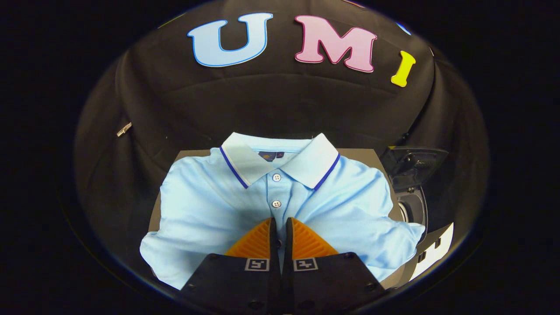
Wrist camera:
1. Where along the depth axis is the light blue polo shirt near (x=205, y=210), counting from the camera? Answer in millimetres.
144 mm from the camera.
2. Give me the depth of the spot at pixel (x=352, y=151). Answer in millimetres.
245 mm from the camera.
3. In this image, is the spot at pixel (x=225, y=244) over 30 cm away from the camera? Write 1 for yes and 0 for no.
0
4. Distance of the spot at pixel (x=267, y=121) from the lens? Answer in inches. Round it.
Maybe 26 in.
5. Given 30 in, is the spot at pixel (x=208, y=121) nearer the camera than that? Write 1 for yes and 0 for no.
1
